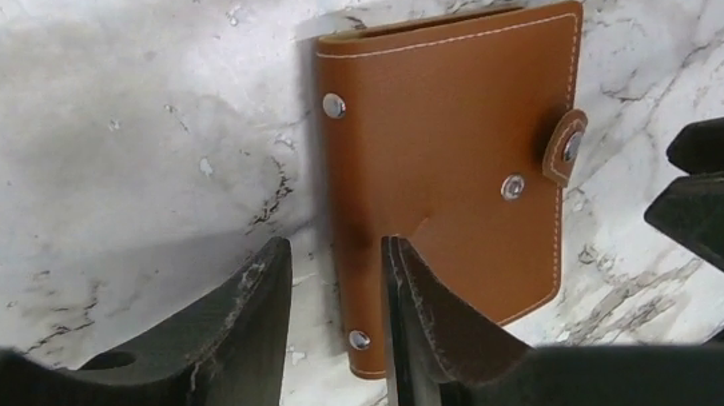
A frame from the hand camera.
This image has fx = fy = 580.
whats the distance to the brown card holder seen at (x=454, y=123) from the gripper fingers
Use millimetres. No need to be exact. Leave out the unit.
46
